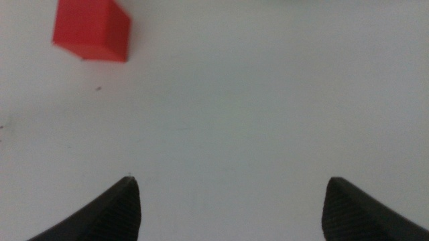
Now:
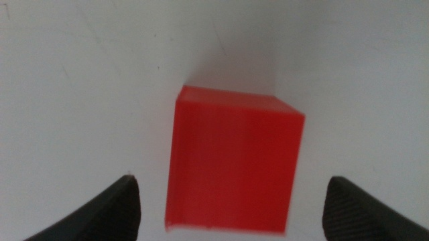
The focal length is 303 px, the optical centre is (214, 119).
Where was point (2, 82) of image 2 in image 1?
[27, 9]
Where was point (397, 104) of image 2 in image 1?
[207, 15]
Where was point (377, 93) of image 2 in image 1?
[196, 10]
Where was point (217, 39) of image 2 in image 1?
out of view
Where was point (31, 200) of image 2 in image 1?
[27, 65]
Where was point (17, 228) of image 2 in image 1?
[17, 80]
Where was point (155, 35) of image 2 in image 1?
out of view
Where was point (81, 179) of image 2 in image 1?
[51, 54]
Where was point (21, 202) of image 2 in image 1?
[23, 66]
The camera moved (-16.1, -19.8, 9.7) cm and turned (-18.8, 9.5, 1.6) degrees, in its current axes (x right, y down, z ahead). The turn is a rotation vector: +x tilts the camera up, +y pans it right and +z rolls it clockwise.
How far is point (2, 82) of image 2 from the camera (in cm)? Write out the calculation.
Match in image 1: (27, 9)
Lens distortion: small
With the camera's turn undone = (27, 9) rotated by (18.8, -9.5, -1.6) degrees = (-113, -146)
Parallax in y = -146 − 82 = -228 px
Pixels from centre = -146 − 119 = -265 px
Depth = (focal length × move down − pixels from centre × move ahead) / parallax = (303 × (-19.8) − (-265) × 9.7) / (-228) = (-5999.4 − (-2570.5)) / (-228) = -3428.9 / (-228) = 15.0 cm
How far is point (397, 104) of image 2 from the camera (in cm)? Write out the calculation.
Match in image 1: (207, 15)
Lens distortion: small
With the camera's turn undone = (207, 15) rotated by (18.8, -9.5, -1.6) degrees = (144, -119)
Parallax in x = 144 − 397 = -253 px
Pixels from centre = 144 − 214 = -70 px
Depth = (focal length × move right − pixels from centre × move ahead) / parallax = (303 × (-16.1) − (-70) × 9.7) / (-253) = (-4878.3 − (-679)) / (-253) = -4199.3 / (-253) = 16.6 cm
